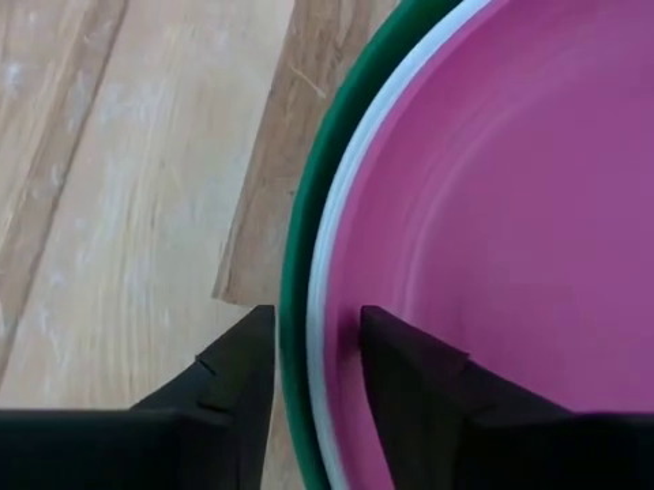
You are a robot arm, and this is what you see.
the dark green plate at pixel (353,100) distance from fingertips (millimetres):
58
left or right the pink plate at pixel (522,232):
right
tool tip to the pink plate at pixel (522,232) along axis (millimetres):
21
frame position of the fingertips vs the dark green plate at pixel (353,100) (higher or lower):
lower
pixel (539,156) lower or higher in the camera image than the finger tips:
higher
